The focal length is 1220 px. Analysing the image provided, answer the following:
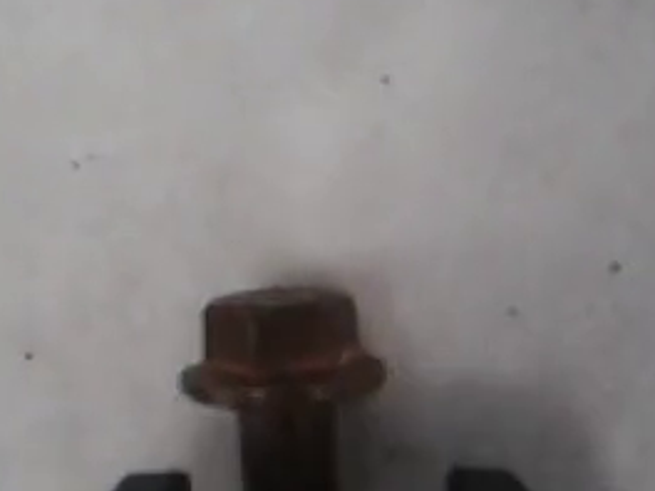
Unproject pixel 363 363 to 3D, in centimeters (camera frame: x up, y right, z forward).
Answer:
(-1.2, 0.4, 12.2)

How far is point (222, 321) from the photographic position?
0.398 ft

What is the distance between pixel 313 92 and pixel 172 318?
29mm

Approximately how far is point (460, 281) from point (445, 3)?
0.029 meters

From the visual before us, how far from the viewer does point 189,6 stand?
133 millimetres

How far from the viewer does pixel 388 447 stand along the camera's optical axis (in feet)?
0.425

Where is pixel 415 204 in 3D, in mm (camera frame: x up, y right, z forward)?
(4, 9, 128)

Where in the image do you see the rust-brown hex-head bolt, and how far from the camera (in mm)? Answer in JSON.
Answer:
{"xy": [289, 435], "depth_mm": 120}

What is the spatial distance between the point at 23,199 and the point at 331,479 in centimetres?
4.8

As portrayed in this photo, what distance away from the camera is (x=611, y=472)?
0.125m

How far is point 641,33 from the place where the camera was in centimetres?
12.3

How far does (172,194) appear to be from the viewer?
0.134 m

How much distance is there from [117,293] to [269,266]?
0.058 feet

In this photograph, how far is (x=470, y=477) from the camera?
11.4 cm

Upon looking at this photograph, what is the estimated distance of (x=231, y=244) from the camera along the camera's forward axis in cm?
13.3
